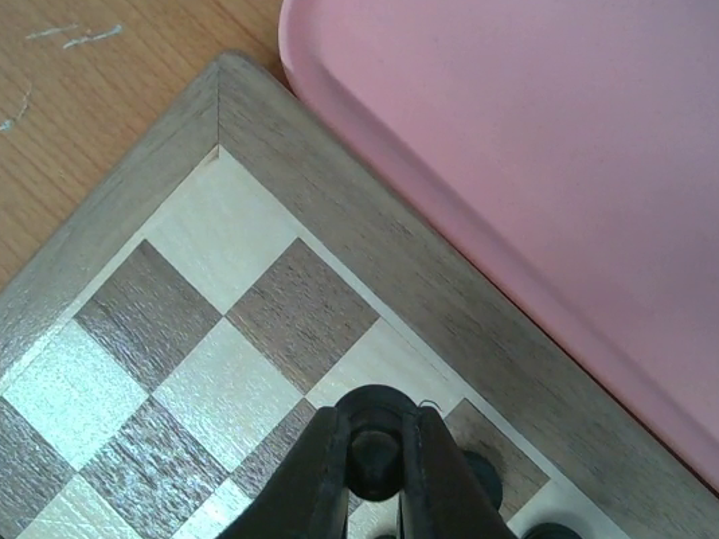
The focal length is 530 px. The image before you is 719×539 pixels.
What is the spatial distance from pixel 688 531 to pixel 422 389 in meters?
0.08

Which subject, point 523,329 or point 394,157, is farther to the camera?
point 394,157

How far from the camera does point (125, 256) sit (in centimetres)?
14.5

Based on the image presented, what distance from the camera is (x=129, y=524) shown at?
5.76 inches

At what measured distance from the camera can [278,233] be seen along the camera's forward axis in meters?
0.14

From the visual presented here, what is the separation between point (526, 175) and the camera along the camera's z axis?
157mm

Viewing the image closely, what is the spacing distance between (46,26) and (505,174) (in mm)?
157

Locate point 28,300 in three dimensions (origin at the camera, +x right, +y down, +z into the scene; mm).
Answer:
(-92, 8, 148)

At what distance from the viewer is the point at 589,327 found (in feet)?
0.51

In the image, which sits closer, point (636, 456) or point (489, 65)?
point (636, 456)

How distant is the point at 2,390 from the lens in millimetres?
149

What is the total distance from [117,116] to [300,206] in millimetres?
77

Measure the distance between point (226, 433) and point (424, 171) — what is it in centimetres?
9.4

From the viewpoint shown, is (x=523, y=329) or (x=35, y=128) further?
(x=35, y=128)

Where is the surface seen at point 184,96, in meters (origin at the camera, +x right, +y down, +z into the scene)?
(-0.048, -0.048, 0.144)

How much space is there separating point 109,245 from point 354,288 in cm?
6.8

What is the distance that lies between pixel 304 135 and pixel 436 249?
4.7cm

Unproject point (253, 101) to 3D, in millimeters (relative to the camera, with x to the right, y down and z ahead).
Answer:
(-29, -46, 142)

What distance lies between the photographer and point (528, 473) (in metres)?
0.14

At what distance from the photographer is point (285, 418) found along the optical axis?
14.3 centimetres

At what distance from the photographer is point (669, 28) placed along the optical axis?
15.3 cm
